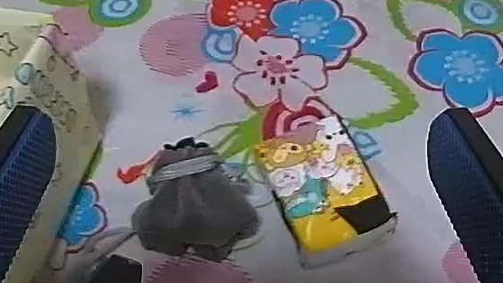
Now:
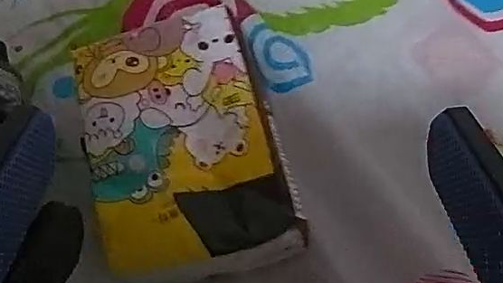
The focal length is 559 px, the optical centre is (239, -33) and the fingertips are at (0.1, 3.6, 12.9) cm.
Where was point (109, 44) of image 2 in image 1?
[278, 140]
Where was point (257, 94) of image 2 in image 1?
[362, 158]
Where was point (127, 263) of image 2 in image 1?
[315, 245]
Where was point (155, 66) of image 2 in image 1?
[306, 149]
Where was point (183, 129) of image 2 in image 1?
[329, 179]
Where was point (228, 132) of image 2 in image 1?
[352, 177]
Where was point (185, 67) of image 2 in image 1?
[321, 148]
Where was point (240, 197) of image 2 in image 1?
[366, 206]
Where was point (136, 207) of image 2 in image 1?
[316, 217]
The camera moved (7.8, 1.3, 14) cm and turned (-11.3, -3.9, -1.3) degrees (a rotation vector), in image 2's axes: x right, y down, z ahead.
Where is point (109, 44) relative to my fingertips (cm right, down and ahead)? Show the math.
Same point in image 1: (278, 140)
Lens distortion: small
With the camera's turn undone = (278, 140) rotated by (11.3, 3.9, 1.3) degrees = (312, 27)
Disparity in x = 312 − 109 = 203 px
Pixels from centre = 312 − 239 = 73 px
Depth = (focal length × move right − pixels from centre × move ahead) / disparity = (559 × 7.8 − 73 × 14) / 203 = (4360.2 − 1022) / 203 = 3338.2 / 203 = 16.4 cm
Right of the camera = (x − centre x) × depth / focal length = (109 − 239) × 16.4 / 559 = -3.8 cm
Down from the camera = (y − centre y) × depth / focal length = (44 − (-33)) × 16.4 / 559 = 2.3 cm
From the fingertips = (right, down, depth) − fingertips = (-3.8, 2.3, 16.4) − (0.1, 3.6, 12.9) = (-3.9, -1.3, 3.5) cm
If I closed now, would that point be between the fingertips? no
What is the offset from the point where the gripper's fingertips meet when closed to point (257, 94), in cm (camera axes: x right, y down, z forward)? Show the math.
Same point in image 1: (362, 158)
Lens distortion: large, but it has little effect on this depth
With the camera's turn undone = (362, 158) rotated by (11.3, 3.9, 1.3) degrees = (393, 46)
Disparity in x = 393 − 257 = 136 px
Pixels from centre = 393 − 239 = 154 px
Depth = (focal length × move right − pixels from centre × move ahead) / disparity = (559 × 7.8 − 154 × 14) / 136 = (4360.2 − 2156) / 136 = 2204.2 / 136 = 16.2 cm
Right of the camera = (x − centre x) × depth / focal length = (257 − 239) × 16.2 / 559 = 0.5 cm
Down from the camera = (y − centre y) × depth / focal length = (94 − (-33)) × 16.2 / 559 = 3.7 cm
From the fingertips = (right, down, depth) − fingertips = (0.5, 3.7, 16.2) − (0.1, 3.6, 12.9) = (0.4, 0.1, 3.3) cm
If I closed now, would that point be between the fingertips? no
